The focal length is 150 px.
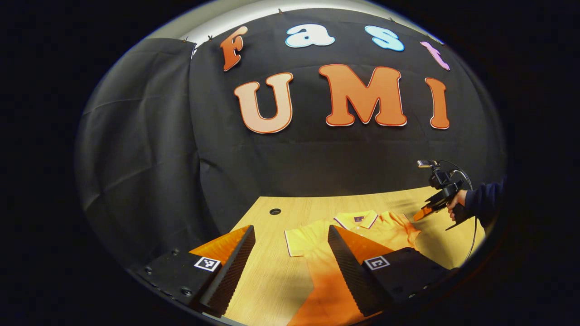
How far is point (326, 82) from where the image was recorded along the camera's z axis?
0.282m

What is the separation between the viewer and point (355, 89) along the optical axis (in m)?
0.263

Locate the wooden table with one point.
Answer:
[267,280]
